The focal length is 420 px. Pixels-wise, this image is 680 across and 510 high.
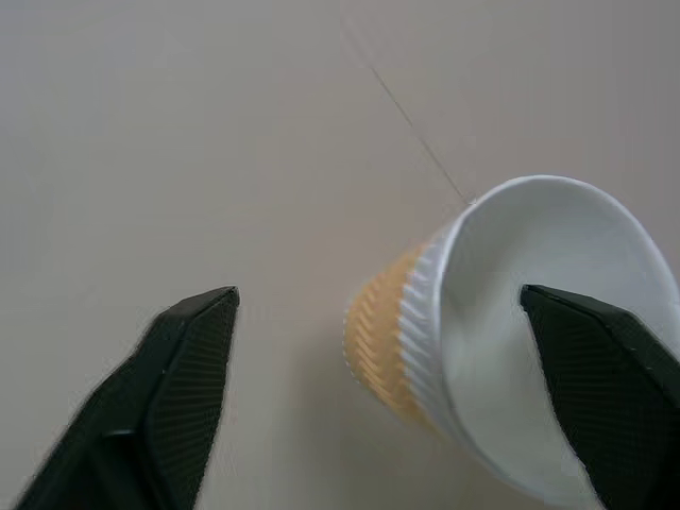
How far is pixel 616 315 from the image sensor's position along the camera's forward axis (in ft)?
0.248

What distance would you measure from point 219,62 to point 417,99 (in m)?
0.098

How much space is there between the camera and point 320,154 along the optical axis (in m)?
0.190

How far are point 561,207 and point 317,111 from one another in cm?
12.0

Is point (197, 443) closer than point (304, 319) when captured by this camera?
Yes

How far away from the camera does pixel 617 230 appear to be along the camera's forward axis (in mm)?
111

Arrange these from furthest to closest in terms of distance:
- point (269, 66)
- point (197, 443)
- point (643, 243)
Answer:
1. point (269, 66)
2. point (643, 243)
3. point (197, 443)

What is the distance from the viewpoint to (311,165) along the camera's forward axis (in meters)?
0.188

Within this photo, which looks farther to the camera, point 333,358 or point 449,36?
point 449,36

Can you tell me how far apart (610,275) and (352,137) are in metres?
0.123

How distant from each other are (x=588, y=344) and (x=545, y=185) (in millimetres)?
46

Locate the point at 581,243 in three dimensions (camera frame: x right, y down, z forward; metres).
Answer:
(0.070, -0.003, 0.117)

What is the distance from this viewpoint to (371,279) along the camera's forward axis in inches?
7.07

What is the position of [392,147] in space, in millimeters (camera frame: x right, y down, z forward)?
(28, -53, 205)

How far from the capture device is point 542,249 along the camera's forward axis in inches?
4.88

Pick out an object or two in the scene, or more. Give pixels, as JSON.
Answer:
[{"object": "tan-yellow paper cup", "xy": [499, 329]}]

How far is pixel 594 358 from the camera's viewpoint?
75 millimetres

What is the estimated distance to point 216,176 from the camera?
172 mm
